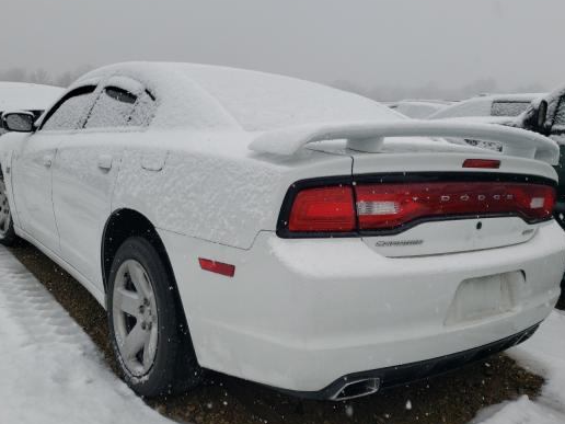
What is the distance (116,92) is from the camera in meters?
2.80

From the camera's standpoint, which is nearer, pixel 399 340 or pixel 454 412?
pixel 399 340

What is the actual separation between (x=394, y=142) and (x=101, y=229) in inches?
55.1

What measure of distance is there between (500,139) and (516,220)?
1.05ft

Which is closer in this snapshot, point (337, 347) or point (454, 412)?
point (337, 347)

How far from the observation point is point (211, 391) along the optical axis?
2.27 metres

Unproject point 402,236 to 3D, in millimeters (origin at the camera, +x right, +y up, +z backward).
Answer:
(381, -77, -1632)

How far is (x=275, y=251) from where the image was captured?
1.55 meters

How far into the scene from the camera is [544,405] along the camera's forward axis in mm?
2282

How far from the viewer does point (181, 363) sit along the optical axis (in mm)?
2012

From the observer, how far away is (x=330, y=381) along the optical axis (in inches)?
62.2

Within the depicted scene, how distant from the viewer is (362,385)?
64.4 inches

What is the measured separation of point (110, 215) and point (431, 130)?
4.71ft

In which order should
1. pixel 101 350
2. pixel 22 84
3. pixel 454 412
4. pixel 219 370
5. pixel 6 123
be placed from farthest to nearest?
pixel 22 84
pixel 6 123
pixel 101 350
pixel 454 412
pixel 219 370

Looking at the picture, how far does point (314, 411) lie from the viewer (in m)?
2.15

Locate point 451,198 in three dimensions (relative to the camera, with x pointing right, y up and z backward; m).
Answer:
(0.57, 0.04, -1.73)

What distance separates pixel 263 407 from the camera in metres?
2.17

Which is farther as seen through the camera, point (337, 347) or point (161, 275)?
point (161, 275)

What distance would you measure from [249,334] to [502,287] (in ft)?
3.14

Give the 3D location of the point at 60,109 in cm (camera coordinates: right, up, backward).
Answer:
(-147, 68, -347)

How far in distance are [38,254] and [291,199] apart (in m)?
3.41

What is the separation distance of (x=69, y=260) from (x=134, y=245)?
3.38ft

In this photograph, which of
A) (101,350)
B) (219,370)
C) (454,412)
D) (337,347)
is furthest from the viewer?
(101,350)
